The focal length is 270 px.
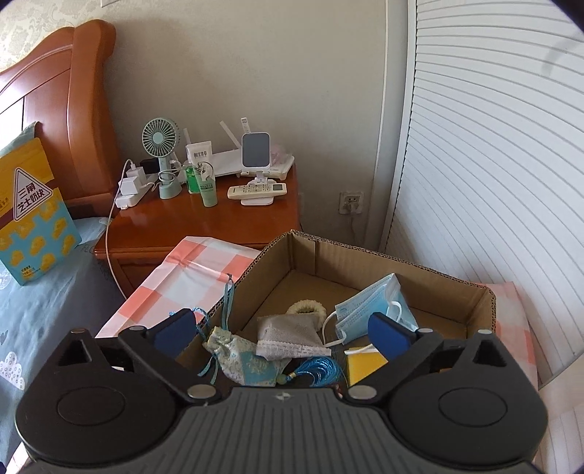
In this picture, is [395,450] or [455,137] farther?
[455,137]

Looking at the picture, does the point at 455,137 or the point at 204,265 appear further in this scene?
the point at 455,137

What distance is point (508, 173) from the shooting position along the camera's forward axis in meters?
0.315

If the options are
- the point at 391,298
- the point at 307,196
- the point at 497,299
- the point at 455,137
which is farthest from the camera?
the point at 307,196

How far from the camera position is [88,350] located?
0.065m

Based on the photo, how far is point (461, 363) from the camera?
2.43 inches

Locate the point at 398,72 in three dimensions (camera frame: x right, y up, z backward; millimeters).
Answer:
(330, 515, -611)

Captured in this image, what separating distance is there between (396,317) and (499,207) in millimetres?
327

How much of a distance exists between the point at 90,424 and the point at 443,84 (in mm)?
703

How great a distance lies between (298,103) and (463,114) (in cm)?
46.6

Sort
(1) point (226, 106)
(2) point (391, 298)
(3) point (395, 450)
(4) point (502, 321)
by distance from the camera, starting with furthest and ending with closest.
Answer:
1. (1) point (226, 106)
2. (4) point (502, 321)
3. (2) point (391, 298)
4. (3) point (395, 450)

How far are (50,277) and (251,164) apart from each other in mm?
575

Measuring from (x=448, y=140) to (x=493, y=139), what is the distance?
160 mm

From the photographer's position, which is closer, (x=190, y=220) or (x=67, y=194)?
(x=190, y=220)

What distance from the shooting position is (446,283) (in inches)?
9.97

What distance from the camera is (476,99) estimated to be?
35.2 cm

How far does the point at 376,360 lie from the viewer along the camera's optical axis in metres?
0.211

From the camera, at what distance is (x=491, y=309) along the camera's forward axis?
210mm

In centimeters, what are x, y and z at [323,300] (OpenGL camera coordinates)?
(4.7, -5.9, -31.6)

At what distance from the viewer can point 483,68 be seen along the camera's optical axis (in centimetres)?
30.1

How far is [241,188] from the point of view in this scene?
2.035ft

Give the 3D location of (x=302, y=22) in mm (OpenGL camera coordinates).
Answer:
(52, 624, -550)

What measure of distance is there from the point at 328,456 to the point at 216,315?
8.58 inches
